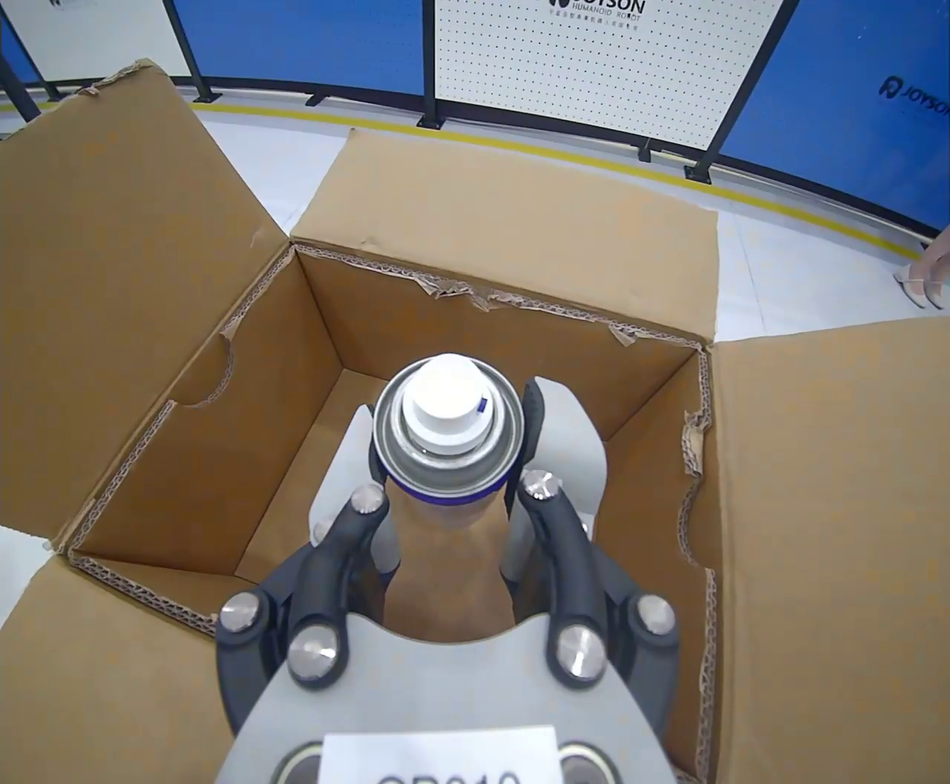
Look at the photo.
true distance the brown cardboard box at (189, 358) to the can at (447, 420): 20.5cm
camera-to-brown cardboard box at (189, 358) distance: 21.0cm
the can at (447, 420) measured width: 4.2cm
